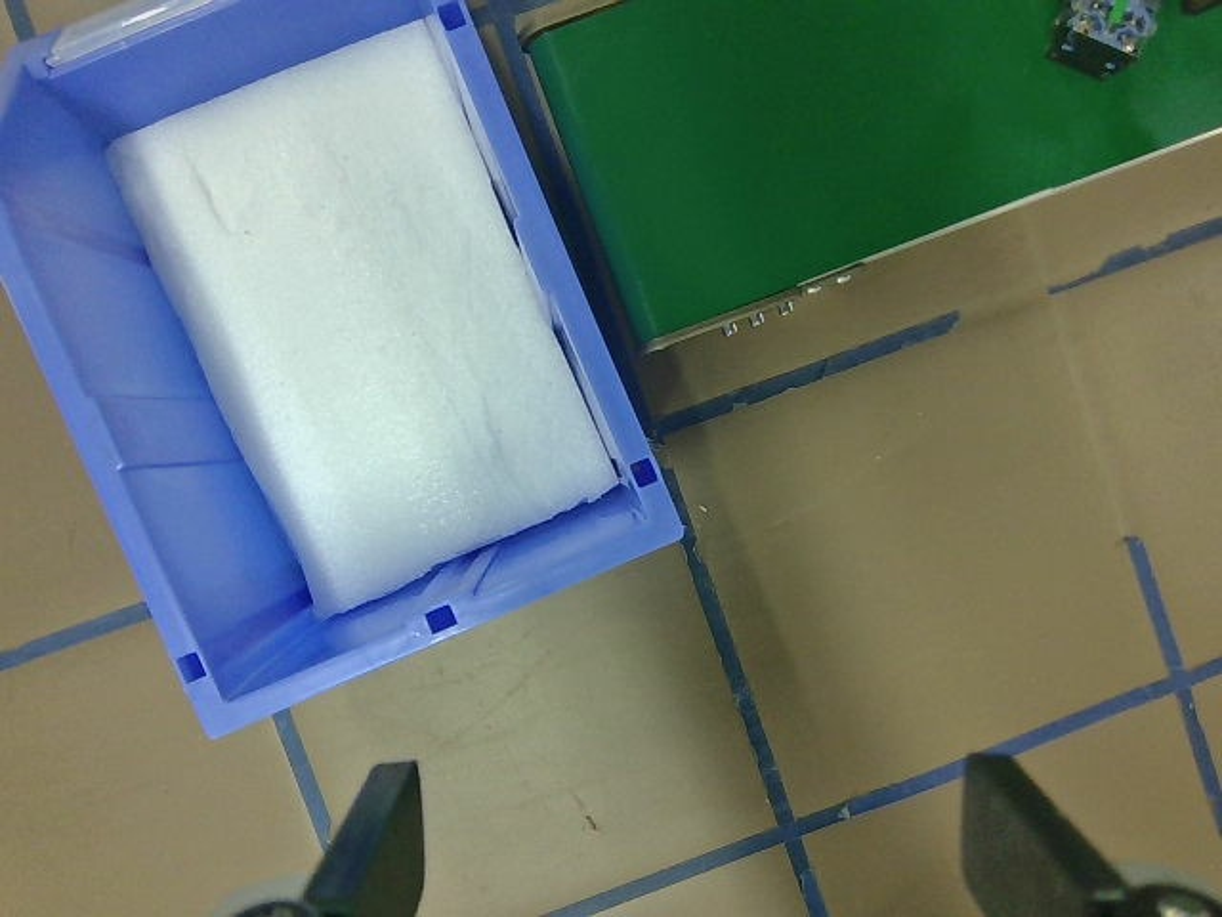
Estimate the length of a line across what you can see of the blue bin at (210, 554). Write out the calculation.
True size ≈ 20.2 cm
Edge pixels: (64, 414), (545, 208)
Size in the image = √((545 − 64)² + (414 − 208)²) = 523 px
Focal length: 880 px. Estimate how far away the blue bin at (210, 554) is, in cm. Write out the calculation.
Distance = focal length × true size / size in the image = 880 × 20.2 / 523 = 34.0 cm
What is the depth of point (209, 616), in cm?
35.3
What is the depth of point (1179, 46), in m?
0.418
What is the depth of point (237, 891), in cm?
47.6
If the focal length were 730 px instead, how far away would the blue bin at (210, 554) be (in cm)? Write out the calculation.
Distance = focal length × true size / size in the image = 730 × 20.2 / 523 = 28.2 cm
